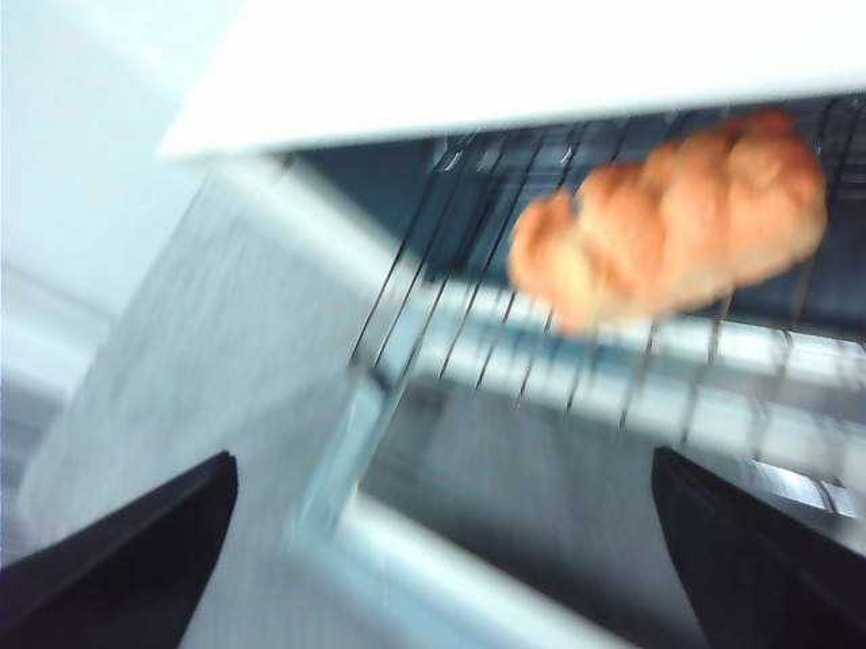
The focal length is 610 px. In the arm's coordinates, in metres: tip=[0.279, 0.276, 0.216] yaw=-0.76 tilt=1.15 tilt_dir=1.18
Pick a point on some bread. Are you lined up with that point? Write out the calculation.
Bread: pixel (723, 208)
Where the gripper would land if lowered vertically: (738, 629)
Error right in the picture ≈ 0.058 m (measured in the arm's xy plane; from this camera angle, the point appears left of the landing spot)
Error up in the picture ≈ 0.095 m
Picture right, in the arm's axes = (cos(yaw), sin(yaw)) = (cos(-0.76), sin(-0.76)) = (0.725, -0.689)
Picture up, in the arm's axes = (-sin(yaw), cos(yaw)) = (0.689, 0.725)
Move = error right × picture right + error up × picture up = 0.058 × (0.725, -0.689) + 0.095 × (0.689, 0.725) = (0.108, 0.029) m
Goal = tip + move = (0.279, 0.276) + (0.108, 0.029) = (0.387, 0.305) m
Distance to move = √(0.108² + 0.029²) = 0.112 m
Lined up (within 0.02 m)? 0.112 ≥ 0.02, so no
